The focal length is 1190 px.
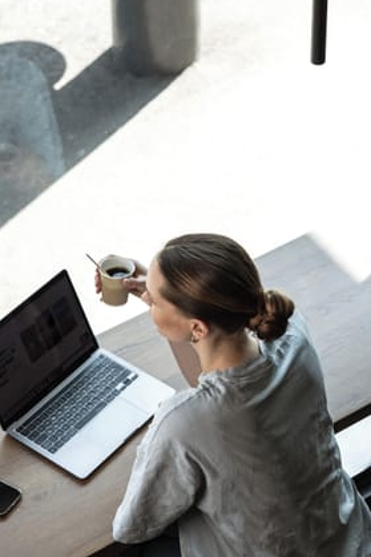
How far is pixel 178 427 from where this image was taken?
2.12 m

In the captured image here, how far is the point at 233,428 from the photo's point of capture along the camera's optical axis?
6.88ft

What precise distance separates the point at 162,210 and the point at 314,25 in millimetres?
1389

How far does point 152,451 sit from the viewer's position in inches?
86.0

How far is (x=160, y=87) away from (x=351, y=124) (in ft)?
2.26

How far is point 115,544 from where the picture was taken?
7.67ft

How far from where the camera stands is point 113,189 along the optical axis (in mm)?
3918

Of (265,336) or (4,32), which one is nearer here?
(265,336)

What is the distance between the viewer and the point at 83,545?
2.33m

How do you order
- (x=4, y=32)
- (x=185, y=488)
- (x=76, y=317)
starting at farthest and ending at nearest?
1. (x=4, y=32)
2. (x=76, y=317)
3. (x=185, y=488)

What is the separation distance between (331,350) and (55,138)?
153 cm

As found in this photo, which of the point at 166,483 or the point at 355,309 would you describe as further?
the point at 355,309

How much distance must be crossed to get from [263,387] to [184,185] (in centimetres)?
191

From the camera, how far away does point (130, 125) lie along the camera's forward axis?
3.98 m

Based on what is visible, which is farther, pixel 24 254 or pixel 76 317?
pixel 24 254

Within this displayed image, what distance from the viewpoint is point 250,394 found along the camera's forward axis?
6.95ft

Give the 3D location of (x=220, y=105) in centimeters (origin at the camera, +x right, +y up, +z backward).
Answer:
(12, 59, -405)

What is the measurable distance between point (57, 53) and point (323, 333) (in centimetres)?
152

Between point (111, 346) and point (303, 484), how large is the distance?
0.73 m

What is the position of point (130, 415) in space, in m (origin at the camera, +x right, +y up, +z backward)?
(-0.12, -0.29, -2.59)

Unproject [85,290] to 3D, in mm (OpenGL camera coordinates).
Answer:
(-308, -36, -3717)

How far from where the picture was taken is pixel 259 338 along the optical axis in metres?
2.21

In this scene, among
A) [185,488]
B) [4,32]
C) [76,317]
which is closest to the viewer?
[185,488]
